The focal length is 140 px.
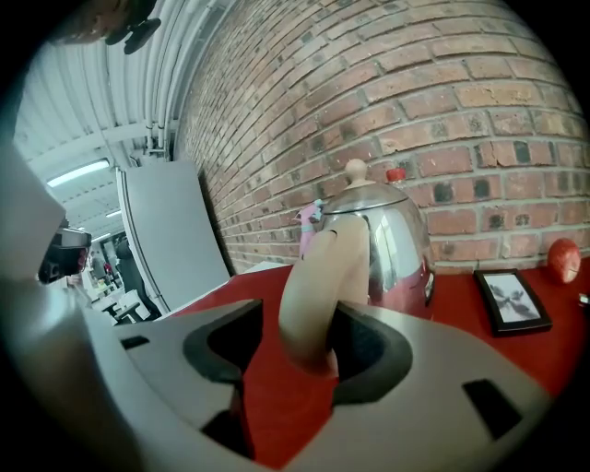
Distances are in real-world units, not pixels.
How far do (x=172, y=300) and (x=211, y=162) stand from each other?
36.57 inches

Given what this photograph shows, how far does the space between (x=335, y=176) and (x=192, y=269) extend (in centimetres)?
98.5

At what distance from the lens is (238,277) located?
1.611 ft

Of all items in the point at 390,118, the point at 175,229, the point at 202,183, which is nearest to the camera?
the point at 390,118

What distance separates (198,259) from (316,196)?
885 mm

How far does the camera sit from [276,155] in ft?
1.363

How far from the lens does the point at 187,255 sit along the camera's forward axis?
778 millimetres

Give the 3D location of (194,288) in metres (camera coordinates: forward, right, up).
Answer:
(0.790, -0.670, -0.369)

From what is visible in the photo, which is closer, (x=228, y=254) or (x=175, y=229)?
(x=175, y=229)

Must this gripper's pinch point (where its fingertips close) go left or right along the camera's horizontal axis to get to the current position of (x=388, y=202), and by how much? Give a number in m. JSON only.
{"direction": "right", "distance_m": 0.087}

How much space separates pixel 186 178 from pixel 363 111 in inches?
41.51

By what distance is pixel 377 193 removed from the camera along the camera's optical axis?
4.37 inches

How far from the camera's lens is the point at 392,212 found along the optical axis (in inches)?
3.99

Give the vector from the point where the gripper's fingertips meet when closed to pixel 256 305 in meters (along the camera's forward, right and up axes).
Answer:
(-0.017, -0.019, 0.003)

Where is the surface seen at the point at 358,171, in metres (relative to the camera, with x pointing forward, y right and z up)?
(0.128, 0.065, 0.064)

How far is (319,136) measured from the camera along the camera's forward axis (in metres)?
0.307

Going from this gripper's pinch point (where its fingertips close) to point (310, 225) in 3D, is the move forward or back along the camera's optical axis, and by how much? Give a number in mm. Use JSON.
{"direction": "forward", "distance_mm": 235}

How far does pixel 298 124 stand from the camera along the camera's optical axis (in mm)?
329

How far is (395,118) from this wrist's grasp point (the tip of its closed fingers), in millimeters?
355

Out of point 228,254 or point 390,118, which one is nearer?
point 390,118

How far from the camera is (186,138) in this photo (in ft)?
3.534

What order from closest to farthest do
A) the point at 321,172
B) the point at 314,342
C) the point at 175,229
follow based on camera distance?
the point at 314,342, the point at 321,172, the point at 175,229

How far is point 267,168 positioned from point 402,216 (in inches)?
17.93

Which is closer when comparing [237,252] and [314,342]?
[314,342]

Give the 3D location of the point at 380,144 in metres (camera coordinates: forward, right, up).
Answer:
(0.229, 0.175, 0.182)

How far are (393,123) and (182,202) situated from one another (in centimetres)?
109.2

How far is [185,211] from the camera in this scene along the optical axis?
0.782 meters
